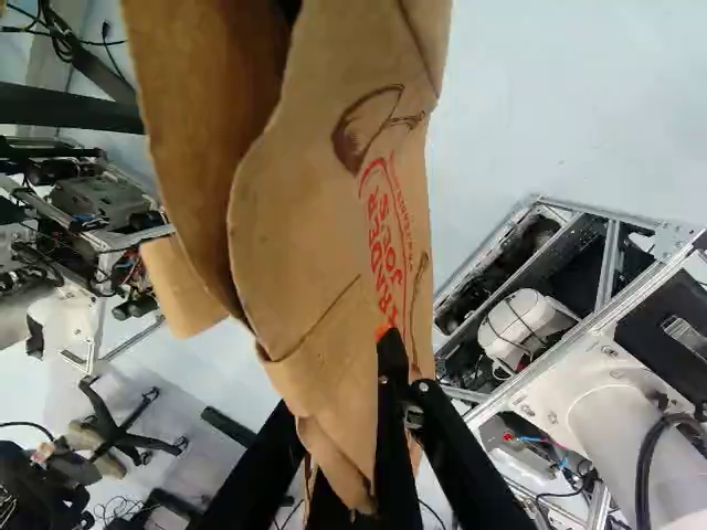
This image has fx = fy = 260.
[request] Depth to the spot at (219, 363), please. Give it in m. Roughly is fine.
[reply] In this image, the depth of the spot at (219, 363) is roughly 1.2m.
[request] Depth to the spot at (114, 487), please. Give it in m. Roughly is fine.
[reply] The camera is separated from the spot at (114, 487) by 1.8m.
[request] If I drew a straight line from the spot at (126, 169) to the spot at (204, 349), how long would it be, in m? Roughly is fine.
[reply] The distance of the spot at (126, 169) from the spot at (204, 349) is about 0.8m.
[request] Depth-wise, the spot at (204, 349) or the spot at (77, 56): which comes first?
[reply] Between the spot at (204, 349) and the spot at (77, 56), the lens is nearest to the spot at (77, 56).
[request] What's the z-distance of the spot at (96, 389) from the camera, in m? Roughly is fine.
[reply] The spot at (96, 389) sits 1.4m from the camera.
